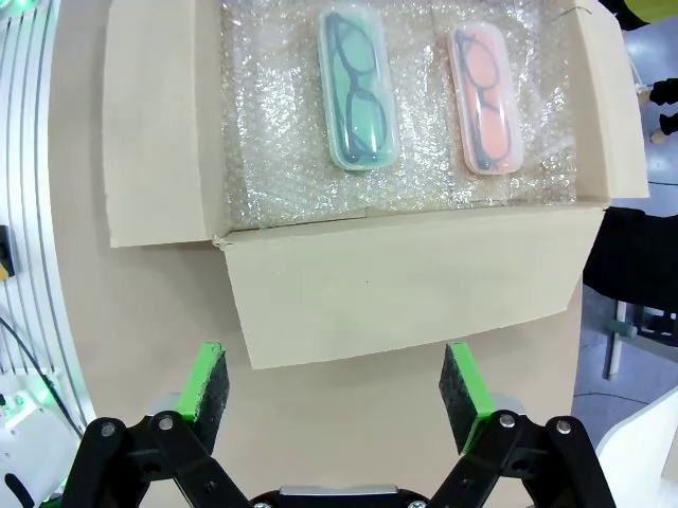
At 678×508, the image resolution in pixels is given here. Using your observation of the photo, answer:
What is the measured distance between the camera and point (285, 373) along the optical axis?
0.368 metres

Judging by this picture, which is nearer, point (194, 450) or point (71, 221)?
point (194, 450)

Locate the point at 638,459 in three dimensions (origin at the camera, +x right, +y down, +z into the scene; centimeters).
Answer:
(60.9, 40.3, 53.1)

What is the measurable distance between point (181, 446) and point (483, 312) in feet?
1.005

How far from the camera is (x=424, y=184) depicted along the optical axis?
356 mm

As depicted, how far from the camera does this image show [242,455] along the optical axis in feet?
1.219

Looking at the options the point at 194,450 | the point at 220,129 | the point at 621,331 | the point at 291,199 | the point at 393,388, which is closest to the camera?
the point at 194,450

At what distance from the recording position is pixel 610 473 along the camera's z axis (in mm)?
516

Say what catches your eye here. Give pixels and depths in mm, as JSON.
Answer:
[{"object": "green case", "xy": [359, 89], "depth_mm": 309}, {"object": "pink case", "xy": [486, 97], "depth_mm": 335}]

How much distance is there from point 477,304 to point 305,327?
0.153 m

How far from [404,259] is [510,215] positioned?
0.310ft

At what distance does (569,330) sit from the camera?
16.85 inches

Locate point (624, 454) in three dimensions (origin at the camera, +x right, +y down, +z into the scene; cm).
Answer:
(54.2, 36.6, 51.7)

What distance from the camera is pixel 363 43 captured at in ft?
1.019

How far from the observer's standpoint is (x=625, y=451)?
516 millimetres

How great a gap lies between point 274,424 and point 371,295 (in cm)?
18.9

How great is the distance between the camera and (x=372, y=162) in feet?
1.082

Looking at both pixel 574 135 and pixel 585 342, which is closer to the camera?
pixel 574 135
